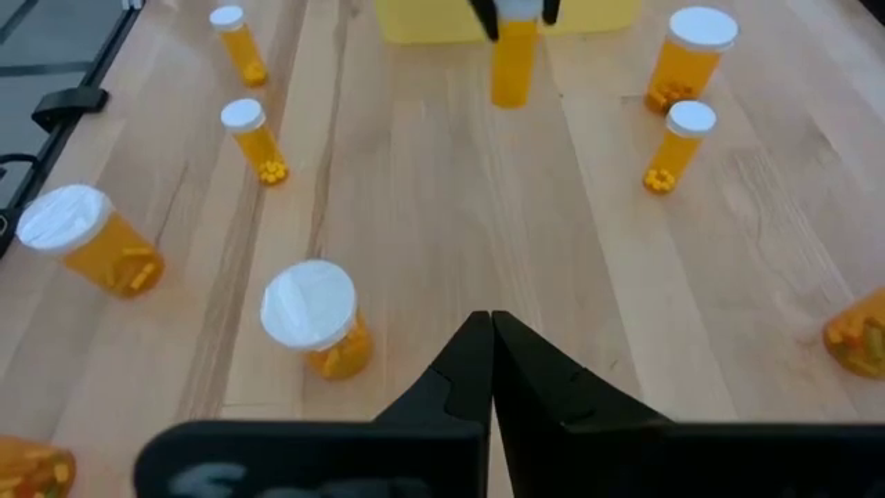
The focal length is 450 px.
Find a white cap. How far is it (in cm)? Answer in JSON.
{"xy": [309, 305], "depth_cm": 20.9}
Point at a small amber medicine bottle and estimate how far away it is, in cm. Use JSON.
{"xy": [244, 118], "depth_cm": 28.9}
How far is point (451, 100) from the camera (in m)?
0.38
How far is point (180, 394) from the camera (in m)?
0.26
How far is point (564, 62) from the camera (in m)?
0.40
